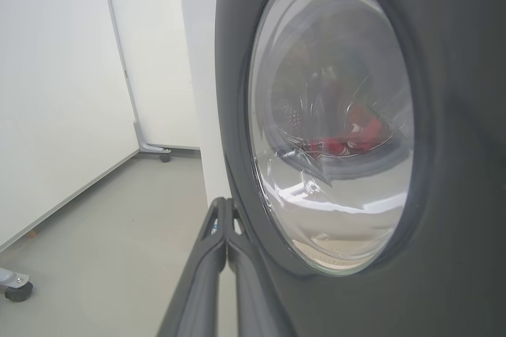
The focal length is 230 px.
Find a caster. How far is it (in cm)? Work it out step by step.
Position in the image: (17, 294)
Opposite edges: (5, 297), (31, 290)
Size in the image = √((31 - 5)² + (297 - 290)²) = 27 px
Physical size ≈ 6.2 cm
Distance from the camera = focal length · physical size / size in the image = 230 · 6.2 / 27 = 52.8 cm
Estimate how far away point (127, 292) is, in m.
0.570
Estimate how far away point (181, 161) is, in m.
1.179
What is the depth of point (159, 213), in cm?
84.0
